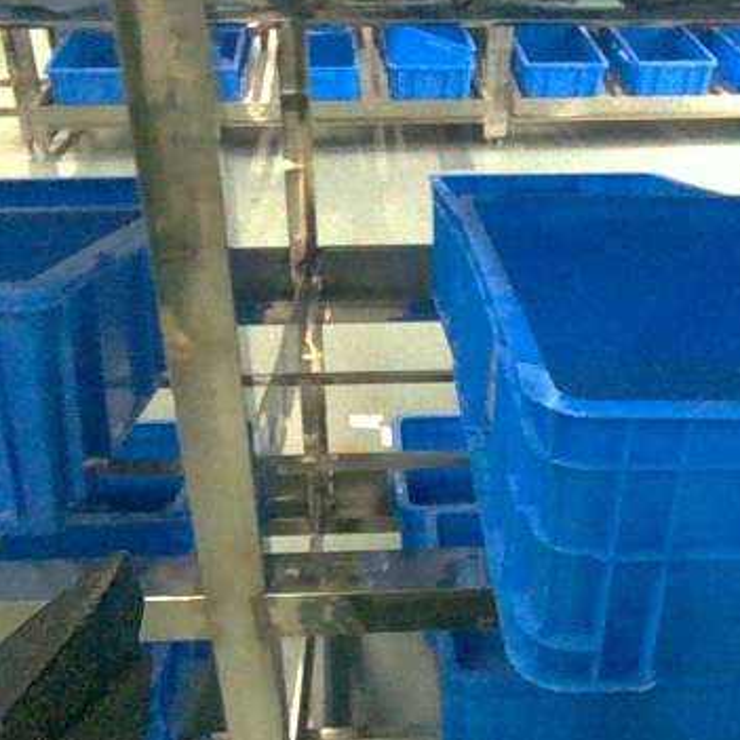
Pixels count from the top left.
What's the approach distance from the fingertips to the crate @ (635, 492)? Answer in a sentence.
Answer: The forward distance from the fingertips along the tool axis to the crate @ (635, 492) is 8.8 inches.
Does reaching the crate @ (635, 492) mean moving the hand left or right? Answer in a sentence.
Answer: In this image, the crate @ (635, 492) sits on the gripper's right.
